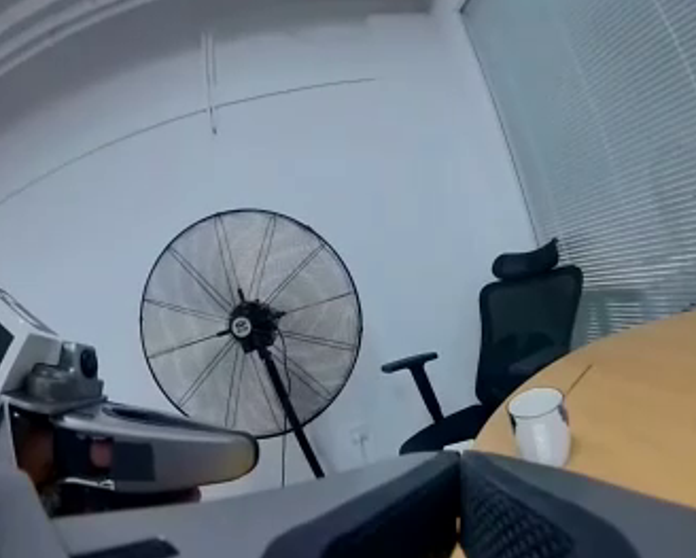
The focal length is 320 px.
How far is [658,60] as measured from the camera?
514 millimetres

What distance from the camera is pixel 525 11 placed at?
95.5cm

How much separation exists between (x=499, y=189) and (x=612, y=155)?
59.5 cm

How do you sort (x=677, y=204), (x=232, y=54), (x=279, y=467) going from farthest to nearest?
1. (x=232, y=54)
2. (x=279, y=467)
3. (x=677, y=204)

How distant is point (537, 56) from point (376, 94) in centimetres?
83.3

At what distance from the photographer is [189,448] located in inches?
5.83

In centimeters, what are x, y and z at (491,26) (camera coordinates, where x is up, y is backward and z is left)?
(120.2, -118.2, -57.3)

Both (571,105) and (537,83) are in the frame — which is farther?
(537,83)

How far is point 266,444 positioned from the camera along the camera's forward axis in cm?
146.0

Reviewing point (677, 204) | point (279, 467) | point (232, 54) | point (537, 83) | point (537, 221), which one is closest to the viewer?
point (677, 204)

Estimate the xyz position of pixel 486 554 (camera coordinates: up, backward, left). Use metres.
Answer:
(-0.078, -0.066, -0.033)

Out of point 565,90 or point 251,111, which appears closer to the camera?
point 565,90

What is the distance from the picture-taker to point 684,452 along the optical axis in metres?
0.199

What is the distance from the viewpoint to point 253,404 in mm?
1110

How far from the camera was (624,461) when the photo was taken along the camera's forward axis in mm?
249

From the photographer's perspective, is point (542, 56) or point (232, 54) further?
point (232, 54)

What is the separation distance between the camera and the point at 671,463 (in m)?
0.201

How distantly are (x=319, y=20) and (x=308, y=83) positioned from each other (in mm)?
470

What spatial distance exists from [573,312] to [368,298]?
0.887 meters

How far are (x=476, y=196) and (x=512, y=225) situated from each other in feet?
0.828

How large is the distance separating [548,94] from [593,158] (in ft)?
1.104

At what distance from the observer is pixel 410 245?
4.887 feet

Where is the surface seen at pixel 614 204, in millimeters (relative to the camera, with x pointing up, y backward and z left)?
(274, -823, -876)
